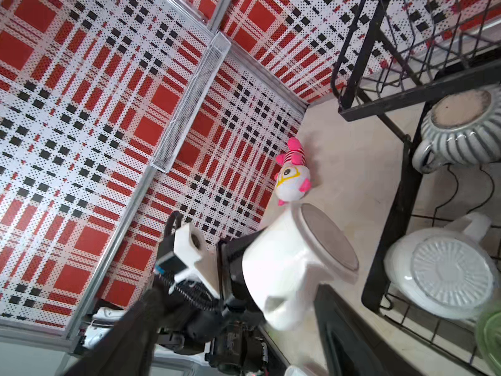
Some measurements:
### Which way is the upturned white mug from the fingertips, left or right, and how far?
0.230 m to the right

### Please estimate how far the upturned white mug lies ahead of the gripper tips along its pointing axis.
0.111 m

